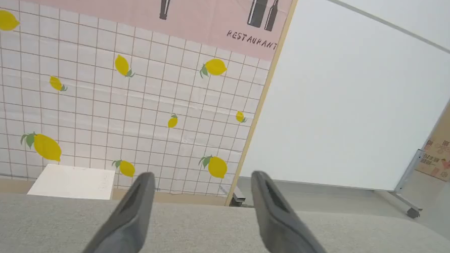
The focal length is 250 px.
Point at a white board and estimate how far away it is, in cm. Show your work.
Pixel: (365, 81)
Endpoints: (330, 184), (385, 24)
Span in the image = √((385 − 330)² + (184 − 24)²) = 169 px
Physical span ≈ 70.2 cm
Depth = focal length × physical span ÷ span in the image = 250 × 70.2 ÷ 169 = 103.8 cm
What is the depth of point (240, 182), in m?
1.120
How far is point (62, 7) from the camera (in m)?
0.586
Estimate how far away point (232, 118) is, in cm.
79.8
